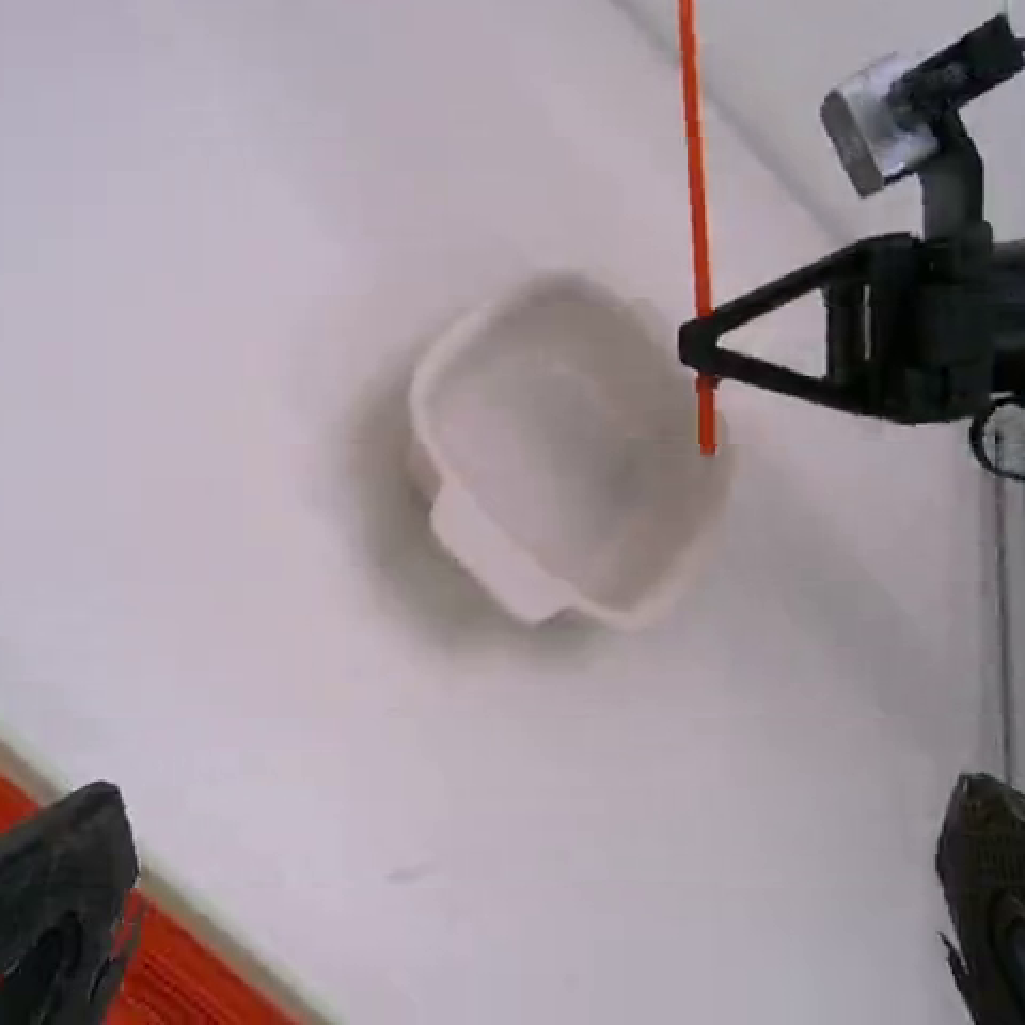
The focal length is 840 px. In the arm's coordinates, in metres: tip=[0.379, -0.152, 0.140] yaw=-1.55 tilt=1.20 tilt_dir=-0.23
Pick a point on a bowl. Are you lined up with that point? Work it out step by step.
Bowl: pixel (560, 458)
Going straight down, the gripper lands at: (178, 1010)
Error right in the image ≈ 0.123 m
Error up in the image ≈ 0.247 m
Image right, in the arm's axes = (cos(yaw), sin(yaw)) = (cos(-1.55), sin(-1.55)) = (0.021, -1.000)
Image up, in the arm's axes = (-sin(yaw), cos(yaw)) = (1.000, 0.021)
Move = error right × image right + error up × image up = 0.123 × (0.021, -1.000) + 0.247 × (1.000, 0.021) = (0.250, -0.118) m
Target = tip + move = (0.379, -0.152) + (0.250, -0.118) = (0.629, -0.270) m
Length of the move = √(0.250² + (-0.118)²) = 0.276 m
Lined up (within 0.02 m)? 0.276 ≥ 0.02, so no
